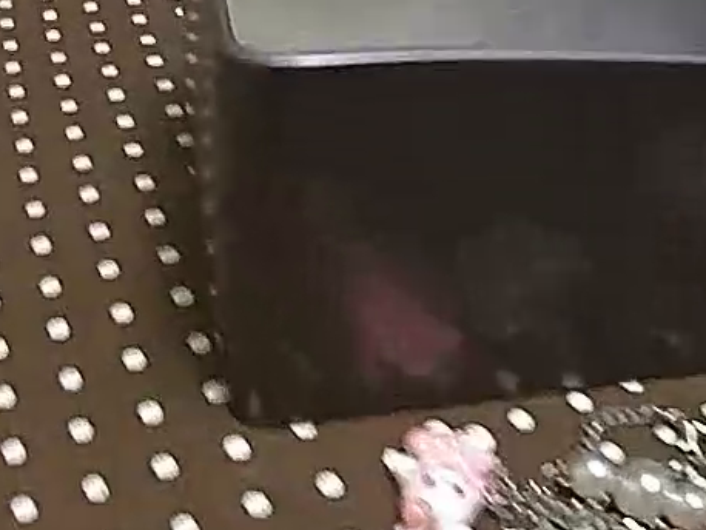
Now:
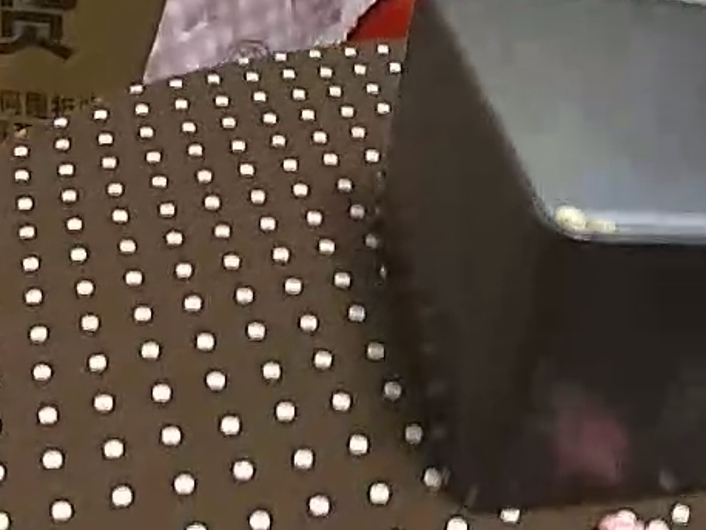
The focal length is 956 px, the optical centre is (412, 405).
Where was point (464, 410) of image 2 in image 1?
[226, 307]
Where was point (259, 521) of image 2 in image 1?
[17, 452]
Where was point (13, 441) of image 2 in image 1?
out of view
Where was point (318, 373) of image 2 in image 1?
[104, 285]
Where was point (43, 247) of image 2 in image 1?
out of view
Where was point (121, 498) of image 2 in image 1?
out of view
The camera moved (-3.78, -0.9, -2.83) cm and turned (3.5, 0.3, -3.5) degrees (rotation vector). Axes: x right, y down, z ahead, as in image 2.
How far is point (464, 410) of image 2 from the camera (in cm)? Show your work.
Match in image 1: (226, 307)
Lens distortion: small
Without the rotation = (226, 307) rotated by (-3.5, -0.3, 3.5) degrees = (226, 354)
Parallax in x = 226 - 464 = -238 px
Pixels from centre = 226 - 412 = -186 px
Depth = (focal length * move right - pixels from centre * move ahead) / parallax = (956 * (-3.78) - (-186) * (-2.83)) / (-238) = (-3613.68 - 526.38) / (-238) = -4140.06 / (-238) = 17.4 cm
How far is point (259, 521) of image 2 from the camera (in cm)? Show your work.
Match in image 1: (17, 452)
Lens distortion: too large to triangulate
Estimated depth ~ 17.4 cm
